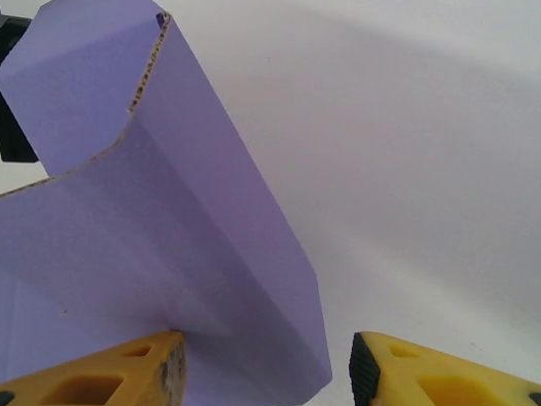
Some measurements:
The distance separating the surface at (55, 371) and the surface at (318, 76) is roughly 30.5cm.
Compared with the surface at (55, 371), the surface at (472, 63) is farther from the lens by 22.1cm.
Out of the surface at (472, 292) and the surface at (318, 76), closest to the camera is the surface at (472, 292).
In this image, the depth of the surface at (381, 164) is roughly 28.4cm.
